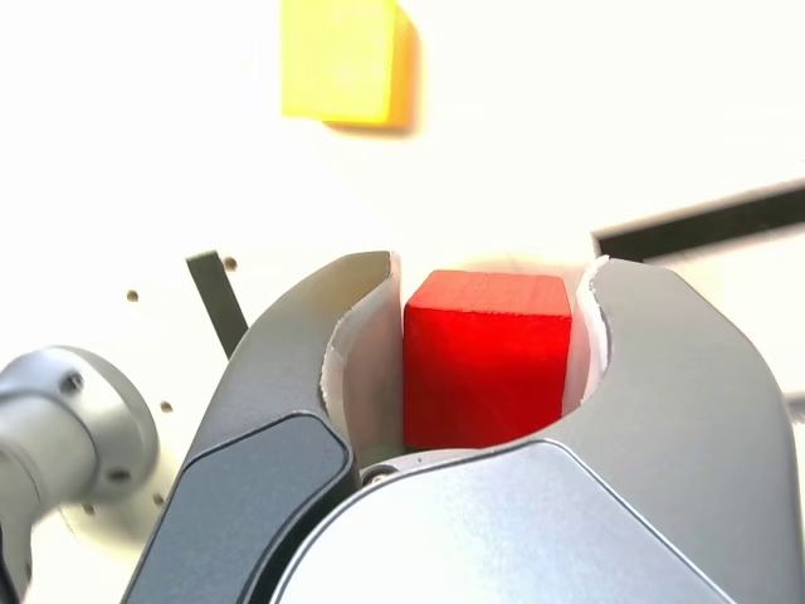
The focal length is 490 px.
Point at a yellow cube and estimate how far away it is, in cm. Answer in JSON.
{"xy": [347, 49], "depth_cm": 16.4}
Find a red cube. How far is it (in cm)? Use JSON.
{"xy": [487, 334], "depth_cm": 11.4}
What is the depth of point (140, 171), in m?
0.240
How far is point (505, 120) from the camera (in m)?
0.198
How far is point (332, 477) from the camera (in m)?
0.066
